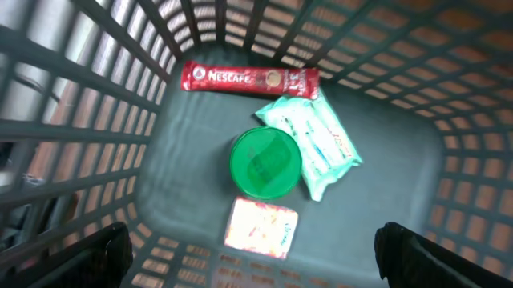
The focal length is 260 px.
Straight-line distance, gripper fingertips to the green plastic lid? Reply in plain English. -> The green plastic lid is 13.6 cm away.
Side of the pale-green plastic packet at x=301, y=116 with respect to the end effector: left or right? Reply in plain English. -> Right.
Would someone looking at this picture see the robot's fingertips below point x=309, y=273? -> No.
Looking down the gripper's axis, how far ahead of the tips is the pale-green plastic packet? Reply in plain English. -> Estimated 20.6 cm.
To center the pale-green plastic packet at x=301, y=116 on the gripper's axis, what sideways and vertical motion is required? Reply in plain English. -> You'd move 5.0 cm to the right and 2.8 cm down.
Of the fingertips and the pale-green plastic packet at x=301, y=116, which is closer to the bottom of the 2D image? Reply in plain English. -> The fingertips are nearer the bottom of the 2D image than the pale-green plastic packet at x=301, y=116.
